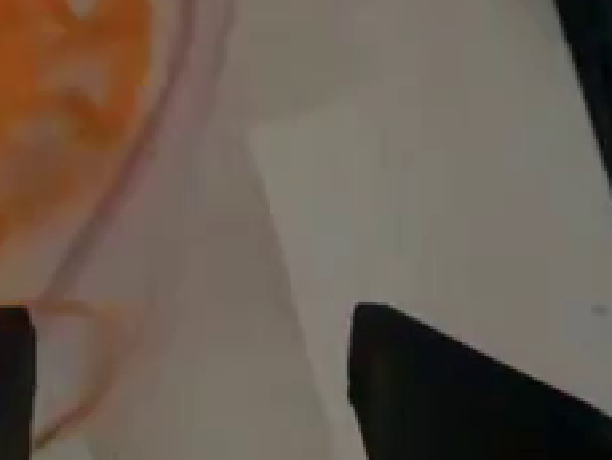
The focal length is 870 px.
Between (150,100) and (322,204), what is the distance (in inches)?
2.85

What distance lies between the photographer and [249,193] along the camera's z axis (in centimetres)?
31.5

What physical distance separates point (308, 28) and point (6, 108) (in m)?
0.114

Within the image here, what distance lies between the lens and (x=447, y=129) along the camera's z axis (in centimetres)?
32.6

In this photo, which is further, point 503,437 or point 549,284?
point 549,284

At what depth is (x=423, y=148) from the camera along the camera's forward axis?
0.325 metres

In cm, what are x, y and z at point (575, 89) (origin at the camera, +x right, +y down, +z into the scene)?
(9.4, -5.1, 33.3)

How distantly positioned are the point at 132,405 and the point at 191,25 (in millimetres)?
139

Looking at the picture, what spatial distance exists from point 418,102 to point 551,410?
0.820 ft

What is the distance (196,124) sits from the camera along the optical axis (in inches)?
12.29

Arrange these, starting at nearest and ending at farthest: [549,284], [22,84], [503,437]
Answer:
[503,437] < [22,84] < [549,284]

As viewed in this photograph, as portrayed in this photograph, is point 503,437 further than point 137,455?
No

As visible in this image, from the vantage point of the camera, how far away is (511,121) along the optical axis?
33.0 centimetres

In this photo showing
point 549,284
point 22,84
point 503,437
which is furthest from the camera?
point 549,284

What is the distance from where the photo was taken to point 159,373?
1.015 feet

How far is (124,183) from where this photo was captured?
0.308 m

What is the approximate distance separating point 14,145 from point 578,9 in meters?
0.210

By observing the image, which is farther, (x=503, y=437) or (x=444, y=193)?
(x=444, y=193)

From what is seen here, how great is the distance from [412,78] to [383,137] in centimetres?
2.4

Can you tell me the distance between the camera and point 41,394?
0.303 m

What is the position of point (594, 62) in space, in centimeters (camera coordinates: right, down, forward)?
(10.1, -6.1, 33.4)

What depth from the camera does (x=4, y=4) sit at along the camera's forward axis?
0.300 metres

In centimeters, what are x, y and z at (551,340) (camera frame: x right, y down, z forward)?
(8.4, 3.9, 33.1)
